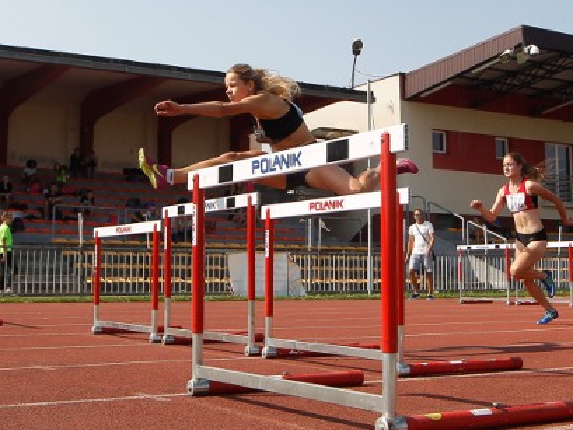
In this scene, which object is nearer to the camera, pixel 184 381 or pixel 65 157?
pixel 184 381

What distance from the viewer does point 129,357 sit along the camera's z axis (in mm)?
6650

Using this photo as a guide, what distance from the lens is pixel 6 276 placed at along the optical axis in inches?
676

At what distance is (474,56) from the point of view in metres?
28.6

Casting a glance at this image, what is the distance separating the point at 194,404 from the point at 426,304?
13070 mm

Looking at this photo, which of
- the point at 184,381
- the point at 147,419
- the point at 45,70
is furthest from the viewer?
the point at 45,70

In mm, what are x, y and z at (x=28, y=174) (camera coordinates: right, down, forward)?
(-8268, -1304, 26282)

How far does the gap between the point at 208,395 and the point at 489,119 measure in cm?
3022

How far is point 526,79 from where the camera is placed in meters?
31.8

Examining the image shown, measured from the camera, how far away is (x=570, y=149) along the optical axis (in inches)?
1413

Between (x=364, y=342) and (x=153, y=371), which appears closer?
(x=153, y=371)

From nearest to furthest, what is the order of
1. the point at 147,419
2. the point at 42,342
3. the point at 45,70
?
the point at 147,419 < the point at 42,342 < the point at 45,70

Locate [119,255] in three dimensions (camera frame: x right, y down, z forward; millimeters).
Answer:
(-3826, 933, 18905)

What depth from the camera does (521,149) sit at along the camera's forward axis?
34.2 meters

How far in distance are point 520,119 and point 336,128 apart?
761cm

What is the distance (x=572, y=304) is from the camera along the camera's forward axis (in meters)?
16.7

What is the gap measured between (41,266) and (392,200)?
15.1m

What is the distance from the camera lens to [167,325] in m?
7.83

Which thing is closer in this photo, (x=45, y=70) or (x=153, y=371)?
(x=153, y=371)

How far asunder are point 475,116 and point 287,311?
827 inches

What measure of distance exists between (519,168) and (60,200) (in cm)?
1705

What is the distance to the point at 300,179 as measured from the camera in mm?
5806

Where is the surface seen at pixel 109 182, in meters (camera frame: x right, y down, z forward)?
(-5.94, -1.08, 27.70)
